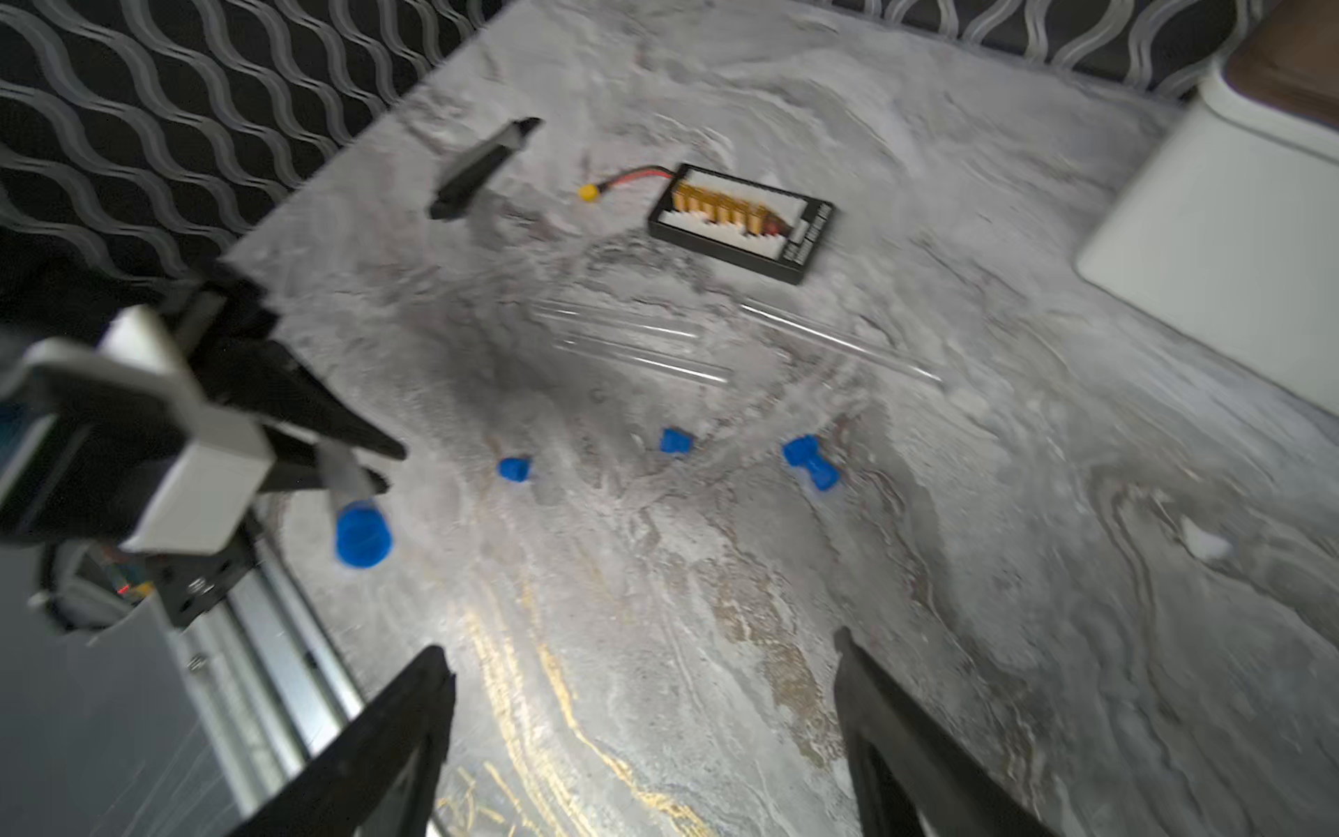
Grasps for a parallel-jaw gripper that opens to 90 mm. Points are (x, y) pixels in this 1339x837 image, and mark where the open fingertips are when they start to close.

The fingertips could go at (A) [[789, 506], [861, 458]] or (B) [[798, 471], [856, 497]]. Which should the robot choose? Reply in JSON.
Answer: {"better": "A", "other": "finger_hits_object"}

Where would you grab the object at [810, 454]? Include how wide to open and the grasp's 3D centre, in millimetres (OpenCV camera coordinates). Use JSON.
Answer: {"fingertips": [[793, 485], [838, 455]], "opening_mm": 36, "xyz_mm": [111, 37, 313]}

